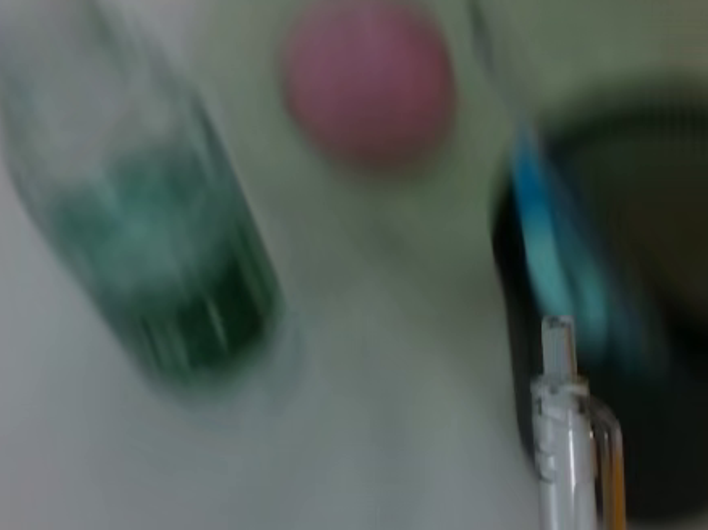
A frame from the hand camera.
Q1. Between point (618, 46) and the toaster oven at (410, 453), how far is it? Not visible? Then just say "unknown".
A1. unknown

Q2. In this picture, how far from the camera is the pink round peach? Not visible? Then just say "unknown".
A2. 15 in

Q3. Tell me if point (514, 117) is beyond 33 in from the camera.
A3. No

